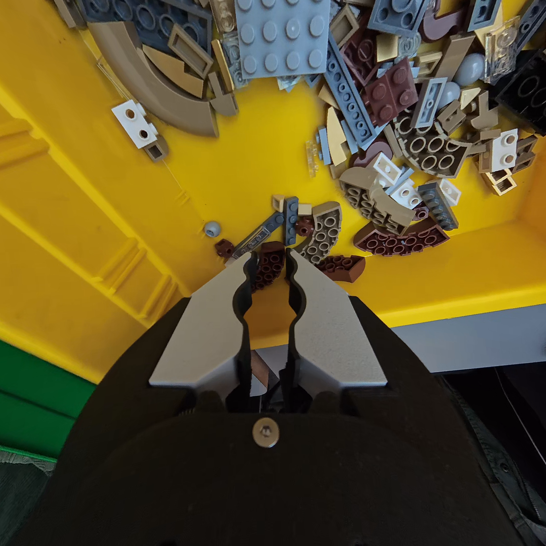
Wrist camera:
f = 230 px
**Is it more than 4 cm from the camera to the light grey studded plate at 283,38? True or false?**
true

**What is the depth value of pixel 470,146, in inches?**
Somewhere near 4 in.

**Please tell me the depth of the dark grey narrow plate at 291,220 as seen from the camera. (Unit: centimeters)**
It's about 14 cm away.

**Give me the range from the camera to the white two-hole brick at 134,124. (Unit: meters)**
I'd say 0.10 m.

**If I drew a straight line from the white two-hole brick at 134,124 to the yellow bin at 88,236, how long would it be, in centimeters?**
I'd say 5 cm.

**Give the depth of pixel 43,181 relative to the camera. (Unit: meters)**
It's 0.07 m away.

